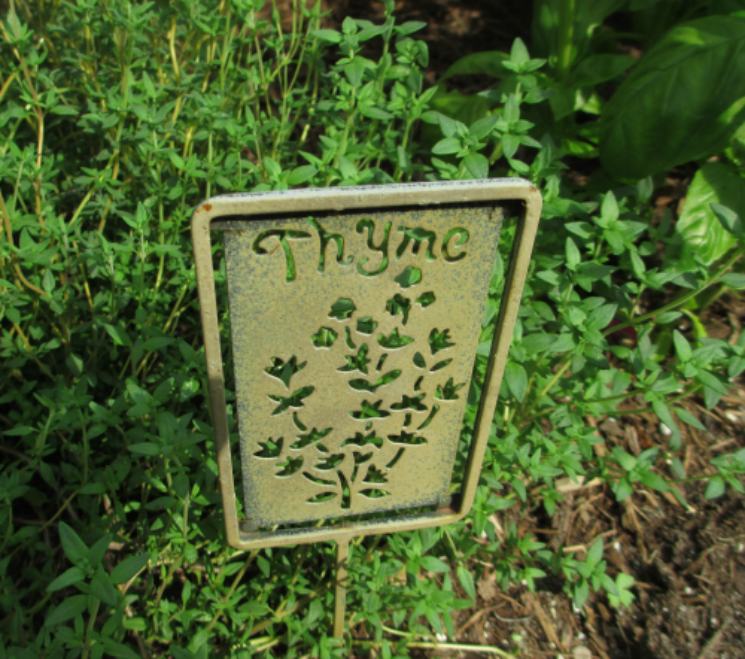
Query: What is the distance between the camera and the metal stake (inches)? Digits only.
Result: 12.7
Query: How far back from the lens is the spot at 422,495 (inches)? Digits only.
Result: 12.1
Query: What's the depth to the spot at 248,267 (inches)? Digits only.
Result: 9.7
Query: Depth estimate for the metal sign frame at 361,202, please. Give it in inches. Digits only.
Result: 9.5
Query: Could you tell me how far apart the metal stake at 340,586 and the spot at 598,73 really are (inches)? Digits only.
Result: 9.8
Query: What is the depth value of the spot at 639,151 (inches)? Digits only.
Result: 15.9
Query: What depth would a depth sensor at the camera report for the spot at 598,73 (inches)? Digits only.
Result: 17.2
